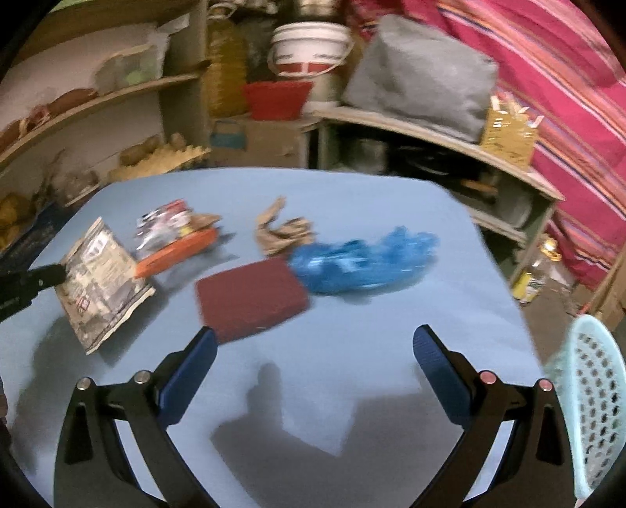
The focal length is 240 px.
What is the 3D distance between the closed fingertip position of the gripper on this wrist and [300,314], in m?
0.059

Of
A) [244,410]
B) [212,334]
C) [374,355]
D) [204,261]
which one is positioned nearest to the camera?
[212,334]

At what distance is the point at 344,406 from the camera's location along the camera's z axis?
0.132 meters

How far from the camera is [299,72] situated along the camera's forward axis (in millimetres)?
666

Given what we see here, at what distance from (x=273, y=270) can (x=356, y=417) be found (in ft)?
0.434

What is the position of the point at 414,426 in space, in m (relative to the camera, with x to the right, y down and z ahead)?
(0.065, 0.111, 0.118)

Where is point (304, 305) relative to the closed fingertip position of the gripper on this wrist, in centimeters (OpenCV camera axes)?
(-0.9, 0.2, 5.6)

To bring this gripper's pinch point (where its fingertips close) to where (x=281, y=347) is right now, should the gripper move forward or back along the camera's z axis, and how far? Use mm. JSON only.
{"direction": "forward", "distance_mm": 35}

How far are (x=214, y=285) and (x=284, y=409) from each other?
112mm

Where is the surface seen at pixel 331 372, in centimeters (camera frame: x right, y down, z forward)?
(1.2, 7.9, 15.1)

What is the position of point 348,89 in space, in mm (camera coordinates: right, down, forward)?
(124, -605, 713)

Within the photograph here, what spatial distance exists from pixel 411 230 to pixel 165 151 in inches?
32.35

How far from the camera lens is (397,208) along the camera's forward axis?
1.023 ft

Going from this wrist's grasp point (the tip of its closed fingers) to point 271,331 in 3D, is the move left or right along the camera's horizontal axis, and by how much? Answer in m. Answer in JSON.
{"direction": "left", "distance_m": 0.033}

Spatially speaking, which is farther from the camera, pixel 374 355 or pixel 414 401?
pixel 374 355

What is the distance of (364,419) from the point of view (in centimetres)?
12.5

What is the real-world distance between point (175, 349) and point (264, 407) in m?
0.082

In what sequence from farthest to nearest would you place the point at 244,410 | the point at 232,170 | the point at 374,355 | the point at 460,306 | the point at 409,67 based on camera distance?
the point at 409,67 → the point at 232,170 → the point at 460,306 → the point at 374,355 → the point at 244,410

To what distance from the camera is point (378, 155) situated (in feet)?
2.323

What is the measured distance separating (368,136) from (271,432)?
2.627 ft

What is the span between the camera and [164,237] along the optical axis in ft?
0.599

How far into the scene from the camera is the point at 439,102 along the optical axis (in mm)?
508

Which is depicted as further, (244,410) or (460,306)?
(460,306)

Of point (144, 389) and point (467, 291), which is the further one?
point (467, 291)

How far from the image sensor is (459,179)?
62.6 centimetres

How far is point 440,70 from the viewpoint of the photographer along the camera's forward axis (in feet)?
1.463

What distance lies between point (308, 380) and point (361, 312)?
0.071 meters
